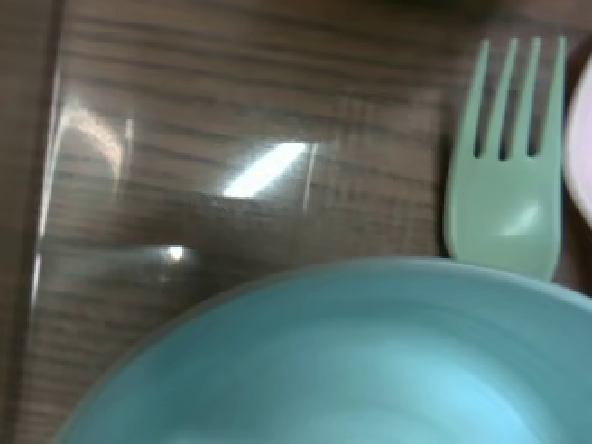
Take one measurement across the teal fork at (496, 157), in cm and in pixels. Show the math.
True size ≈ 2.3 cm
Edge pixels: (451, 156), (560, 159)
Size in the image = √((560 - 451)² + (159 - 156)²) = 109 px
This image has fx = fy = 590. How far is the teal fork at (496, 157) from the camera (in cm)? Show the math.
Distance = focal length · true size / size in the image = 590 · 2.3 / 109 = 12.4 cm
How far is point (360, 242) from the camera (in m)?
0.137
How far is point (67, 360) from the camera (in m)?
0.138
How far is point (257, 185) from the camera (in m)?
0.136
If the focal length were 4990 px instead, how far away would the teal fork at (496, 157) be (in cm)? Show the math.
Distance = focal length · true size / size in the image = 4990 · 2.3 / 109 = 105.3 cm
